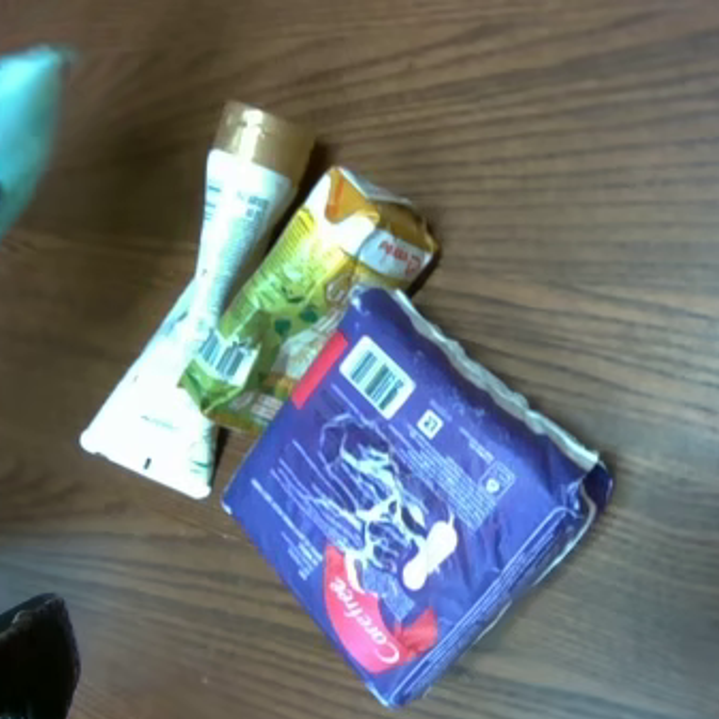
- the green packet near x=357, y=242 along-axis offset from the gripper tips: 224 mm
- the green packet side-to-side offset relative to the gripper: 22 mm left
